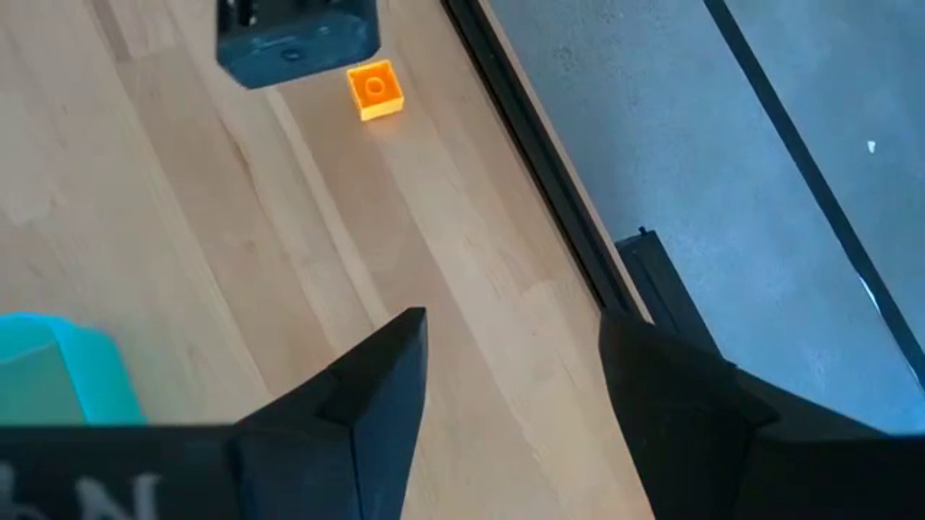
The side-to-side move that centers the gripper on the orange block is 0.073 metres left.
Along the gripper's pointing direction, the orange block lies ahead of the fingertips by 0.273 metres.
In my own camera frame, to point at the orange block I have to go up.
